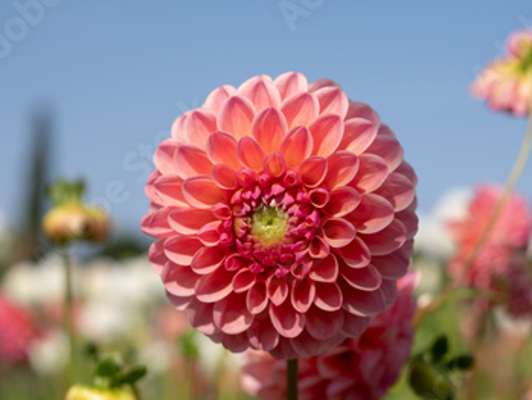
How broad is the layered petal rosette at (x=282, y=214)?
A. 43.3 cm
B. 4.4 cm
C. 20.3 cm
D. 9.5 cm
D
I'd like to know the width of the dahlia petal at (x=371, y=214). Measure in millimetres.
14 mm
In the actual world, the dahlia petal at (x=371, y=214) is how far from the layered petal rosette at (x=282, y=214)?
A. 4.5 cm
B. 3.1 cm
B
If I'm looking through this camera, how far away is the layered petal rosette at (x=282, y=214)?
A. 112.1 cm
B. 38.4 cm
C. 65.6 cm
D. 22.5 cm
B
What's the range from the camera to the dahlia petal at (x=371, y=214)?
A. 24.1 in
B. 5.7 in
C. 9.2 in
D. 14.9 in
D
